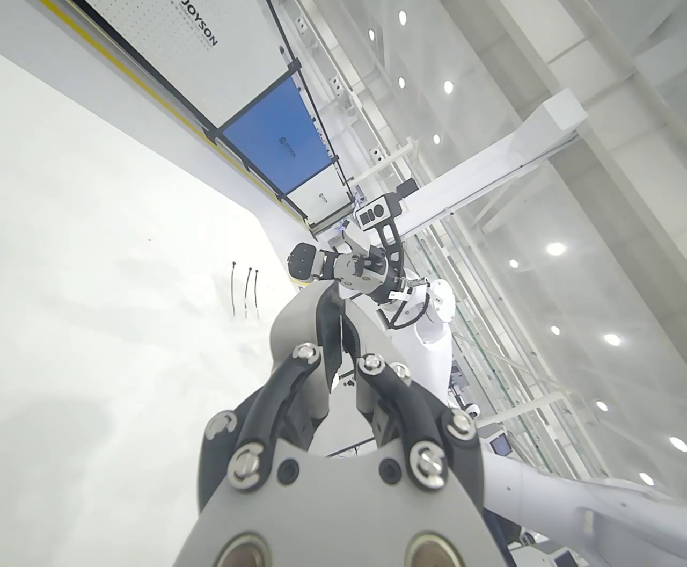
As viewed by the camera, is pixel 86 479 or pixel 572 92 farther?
pixel 572 92

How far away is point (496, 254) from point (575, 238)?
1.48 meters

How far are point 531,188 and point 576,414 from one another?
370.5 centimetres

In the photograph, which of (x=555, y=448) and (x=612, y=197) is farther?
(x=555, y=448)

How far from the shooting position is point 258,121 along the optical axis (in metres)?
2.06

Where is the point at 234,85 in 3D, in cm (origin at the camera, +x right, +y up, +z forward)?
(-75.8, 156.6, 174.0)

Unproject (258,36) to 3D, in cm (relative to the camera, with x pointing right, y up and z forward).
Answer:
(-52.4, 171.8, 153.7)

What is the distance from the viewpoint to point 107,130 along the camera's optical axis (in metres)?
0.36

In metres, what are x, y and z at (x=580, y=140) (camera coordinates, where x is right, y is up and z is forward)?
(2.290, 1.517, 2.210)

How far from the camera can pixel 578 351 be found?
339.0 centimetres

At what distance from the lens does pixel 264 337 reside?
48.6cm

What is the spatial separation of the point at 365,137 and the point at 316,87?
1323 mm

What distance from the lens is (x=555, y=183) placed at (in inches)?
104.78

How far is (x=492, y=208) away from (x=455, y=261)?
1.42 metres

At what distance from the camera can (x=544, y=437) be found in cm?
435.1

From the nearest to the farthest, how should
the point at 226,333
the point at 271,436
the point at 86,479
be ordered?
the point at 271,436, the point at 86,479, the point at 226,333

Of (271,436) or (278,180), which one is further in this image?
(278,180)

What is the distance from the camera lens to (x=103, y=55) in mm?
1215

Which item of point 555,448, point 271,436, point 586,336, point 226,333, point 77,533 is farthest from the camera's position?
point 555,448

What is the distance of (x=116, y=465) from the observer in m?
0.20

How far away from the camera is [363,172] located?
4864 millimetres

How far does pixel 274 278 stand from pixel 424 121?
487.8 centimetres

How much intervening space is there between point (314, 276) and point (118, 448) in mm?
272
